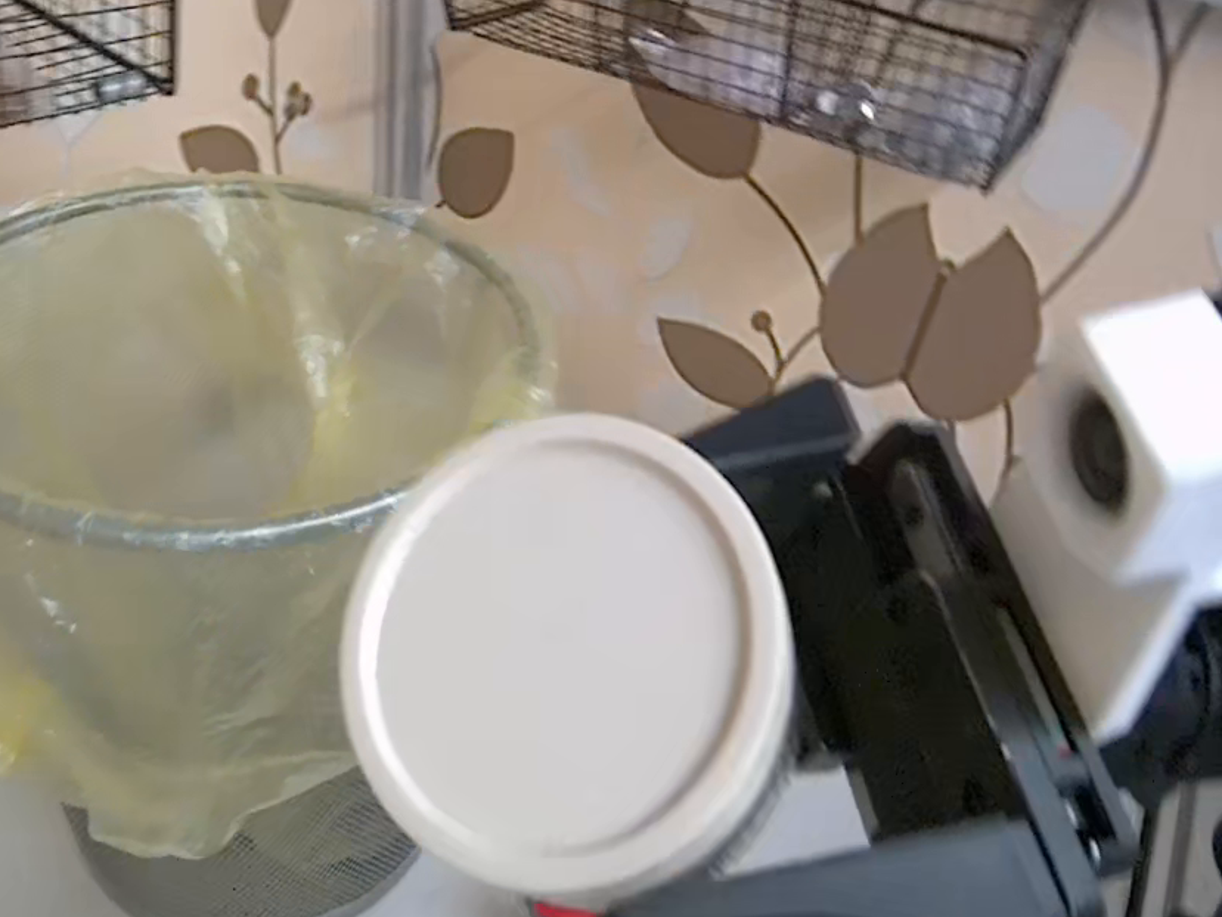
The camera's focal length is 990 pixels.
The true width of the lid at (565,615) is 76mm.
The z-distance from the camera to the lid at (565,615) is 174mm.
